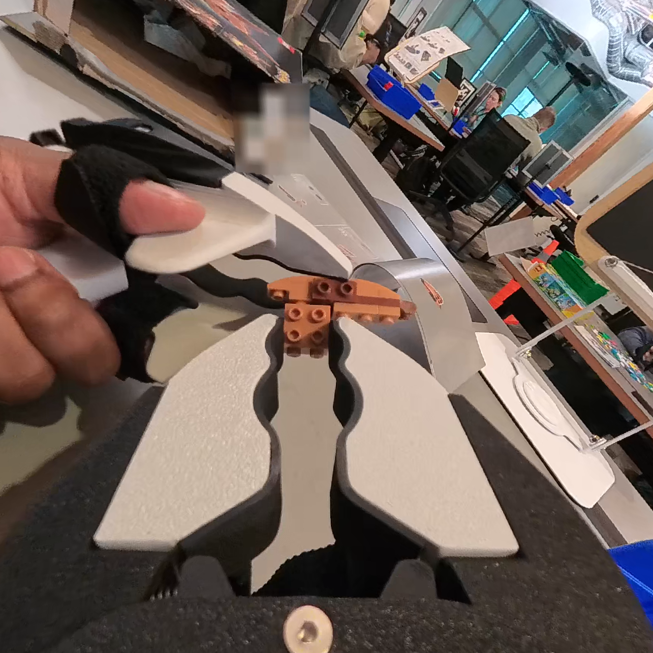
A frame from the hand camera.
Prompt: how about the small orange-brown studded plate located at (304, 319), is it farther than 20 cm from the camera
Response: Nope.

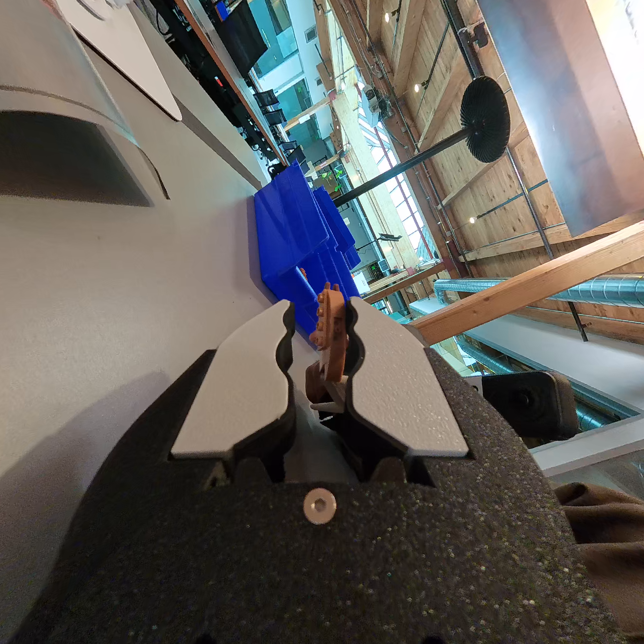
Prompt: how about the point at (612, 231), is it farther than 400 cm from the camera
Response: Nope.

